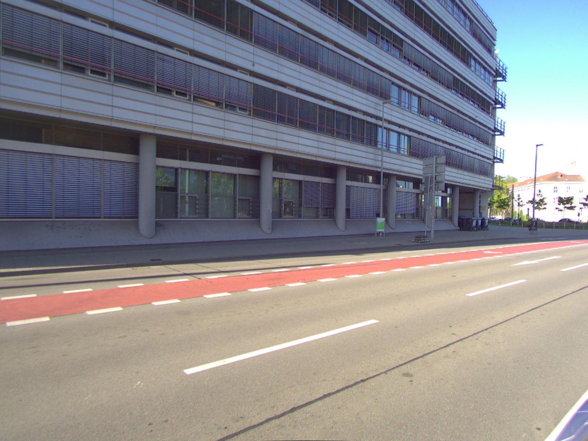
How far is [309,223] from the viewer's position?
69.1 feet

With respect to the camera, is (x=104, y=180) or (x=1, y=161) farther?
(x=104, y=180)

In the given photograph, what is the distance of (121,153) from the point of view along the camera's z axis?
46.7ft

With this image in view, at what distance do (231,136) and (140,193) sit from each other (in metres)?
4.52

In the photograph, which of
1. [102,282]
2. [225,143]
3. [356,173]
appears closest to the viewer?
[102,282]

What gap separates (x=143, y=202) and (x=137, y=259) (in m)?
3.33

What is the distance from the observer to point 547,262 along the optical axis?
12.3m

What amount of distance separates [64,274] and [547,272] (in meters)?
12.9

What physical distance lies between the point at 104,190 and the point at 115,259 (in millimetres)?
3727

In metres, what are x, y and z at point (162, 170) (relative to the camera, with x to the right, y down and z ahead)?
(-5.59, -2.06, 15.79)

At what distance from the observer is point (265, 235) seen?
18.2 metres

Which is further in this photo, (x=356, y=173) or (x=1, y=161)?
(x=356, y=173)

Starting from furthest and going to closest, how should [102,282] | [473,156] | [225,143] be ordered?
[473,156]
[225,143]
[102,282]

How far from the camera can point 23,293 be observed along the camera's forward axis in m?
7.27

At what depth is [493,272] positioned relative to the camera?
990 centimetres

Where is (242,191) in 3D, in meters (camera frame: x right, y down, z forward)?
(-2.58, -1.43, 18.57)

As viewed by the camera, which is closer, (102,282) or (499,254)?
(102,282)

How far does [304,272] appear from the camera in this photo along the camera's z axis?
10066mm

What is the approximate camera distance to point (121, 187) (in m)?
14.3

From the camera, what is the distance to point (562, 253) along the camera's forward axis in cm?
1558

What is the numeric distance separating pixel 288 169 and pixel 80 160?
33.4ft

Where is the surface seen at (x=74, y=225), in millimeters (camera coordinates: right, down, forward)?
(-7733, 179, 13131)

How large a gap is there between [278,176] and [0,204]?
1160 centimetres
